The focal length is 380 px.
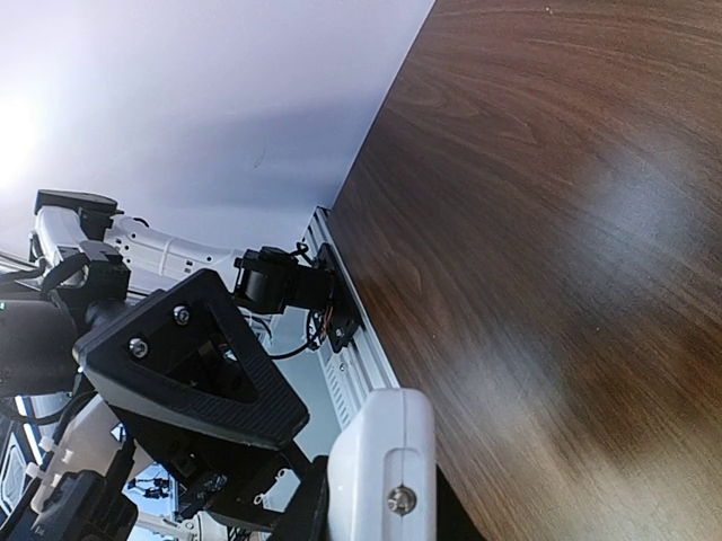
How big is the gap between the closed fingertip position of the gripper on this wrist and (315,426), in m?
0.483

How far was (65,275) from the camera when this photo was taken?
0.697 ft

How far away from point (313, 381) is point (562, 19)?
570 mm

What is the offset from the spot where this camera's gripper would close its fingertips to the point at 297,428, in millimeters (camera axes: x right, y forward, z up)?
(-21, 8, 9)

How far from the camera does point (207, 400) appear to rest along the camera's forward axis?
0.103 m

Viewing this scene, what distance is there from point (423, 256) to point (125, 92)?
0.532 m

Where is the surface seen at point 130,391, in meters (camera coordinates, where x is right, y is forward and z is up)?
(-0.075, 0.101, -0.039)

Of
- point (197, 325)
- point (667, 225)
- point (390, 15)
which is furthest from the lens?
point (390, 15)

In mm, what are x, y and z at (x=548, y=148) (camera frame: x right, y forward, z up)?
(150, 281, 99)

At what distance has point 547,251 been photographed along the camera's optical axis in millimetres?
266

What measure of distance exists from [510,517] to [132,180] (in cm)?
72.0

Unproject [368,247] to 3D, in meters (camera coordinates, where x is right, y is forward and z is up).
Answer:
(0.003, 0.517, 0.028)

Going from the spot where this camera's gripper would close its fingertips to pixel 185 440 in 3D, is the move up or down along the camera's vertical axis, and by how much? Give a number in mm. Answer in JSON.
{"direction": "down", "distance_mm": 27}

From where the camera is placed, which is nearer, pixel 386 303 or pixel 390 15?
pixel 386 303

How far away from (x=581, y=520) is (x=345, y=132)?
24.92 inches

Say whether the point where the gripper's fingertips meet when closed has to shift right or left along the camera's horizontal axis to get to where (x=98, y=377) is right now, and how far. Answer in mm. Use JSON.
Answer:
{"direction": "left", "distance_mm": 91}

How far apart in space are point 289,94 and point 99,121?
1.084 ft

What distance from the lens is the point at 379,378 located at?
16.68 inches

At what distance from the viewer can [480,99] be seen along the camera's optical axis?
0.370 m

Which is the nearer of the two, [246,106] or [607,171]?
[607,171]

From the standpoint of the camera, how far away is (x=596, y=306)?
221mm

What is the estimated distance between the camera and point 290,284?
51.6 centimetres

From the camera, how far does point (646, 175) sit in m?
0.200

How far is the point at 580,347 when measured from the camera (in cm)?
22.4

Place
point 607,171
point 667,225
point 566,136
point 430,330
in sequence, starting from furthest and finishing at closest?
1. point 430,330
2. point 566,136
3. point 607,171
4. point 667,225

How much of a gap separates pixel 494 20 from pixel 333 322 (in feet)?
1.481

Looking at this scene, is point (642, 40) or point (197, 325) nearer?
point (197, 325)
